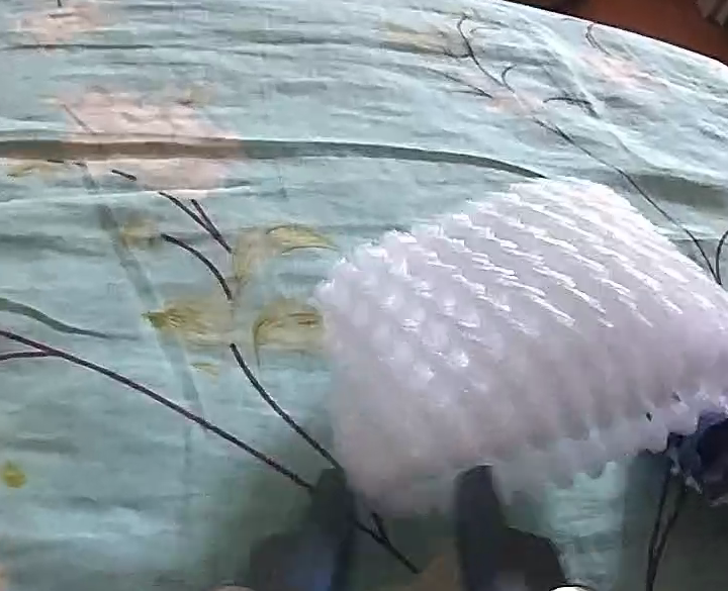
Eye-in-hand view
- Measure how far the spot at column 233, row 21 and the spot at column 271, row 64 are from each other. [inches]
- Best guess: 1.5 inches.
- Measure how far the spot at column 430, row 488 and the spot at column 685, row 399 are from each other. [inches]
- Best guess: 2.0 inches.
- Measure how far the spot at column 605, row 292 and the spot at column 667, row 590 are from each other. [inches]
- Best guess: 3.1 inches.
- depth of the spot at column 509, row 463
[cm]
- 10.6 centimetres, roughly.
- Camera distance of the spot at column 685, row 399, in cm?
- Its depth is about 10.3 centimetres.
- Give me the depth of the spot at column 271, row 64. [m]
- 0.229 metres, roughly.
